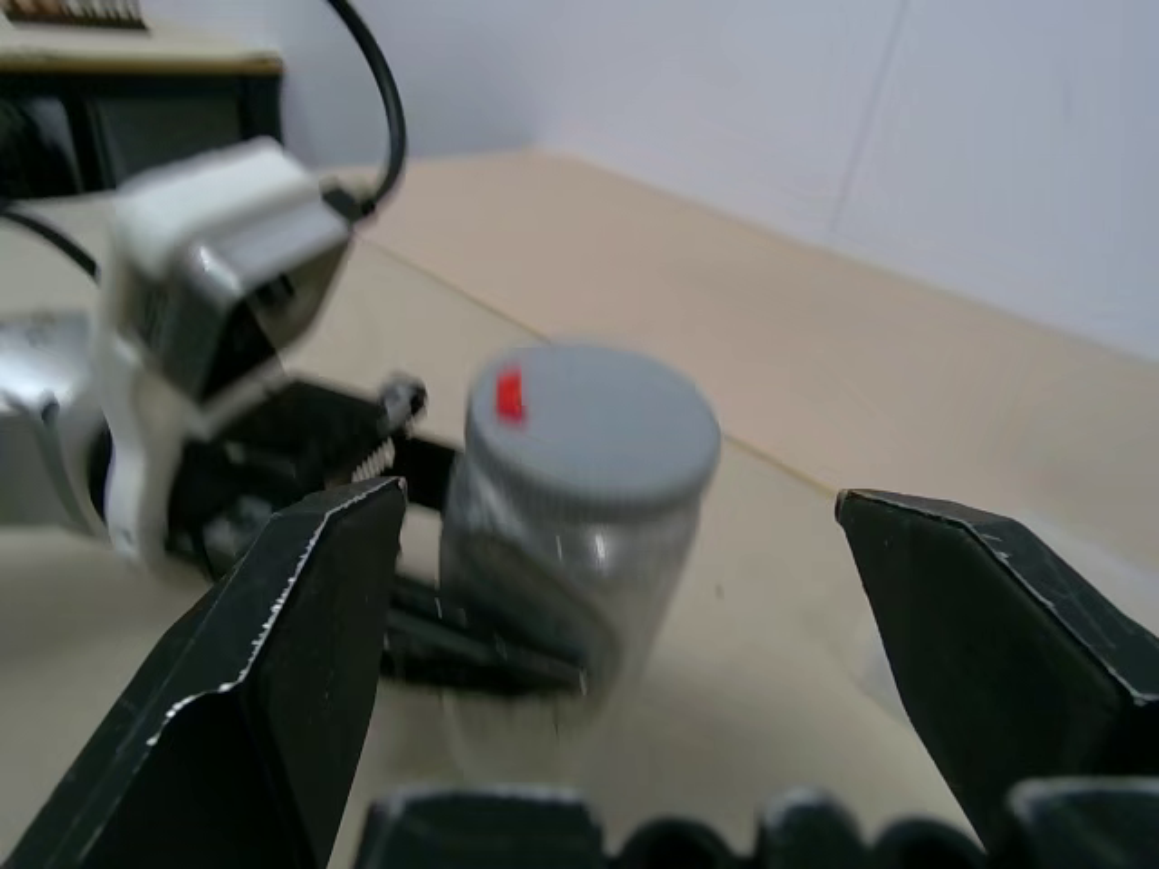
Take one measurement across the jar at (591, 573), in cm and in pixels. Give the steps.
True size ≈ 5.1 cm
Edges: (443, 540), (672, 592)
Size in the image = √((672 - 443)² + (592 - 540)²) = 235 px
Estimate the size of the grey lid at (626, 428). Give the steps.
True size ≈ 5.0 cm
Edges: (467, 422), (719, 432)
Size in the image = √((719 - 467)² + (432 - 422)²) = 252 px
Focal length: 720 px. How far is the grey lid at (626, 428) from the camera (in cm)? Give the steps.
Depth = focal length · true size / size in the image = 720 · 5.0 / 252 = 14.3 cm
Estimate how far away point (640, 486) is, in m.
0.13
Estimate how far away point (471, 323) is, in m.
0.46
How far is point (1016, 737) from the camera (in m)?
0.07
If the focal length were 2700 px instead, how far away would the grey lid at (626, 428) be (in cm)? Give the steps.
Depth = focal length · true size / size in the image = 2700 · 5.0 / 252 = 53.6 cm
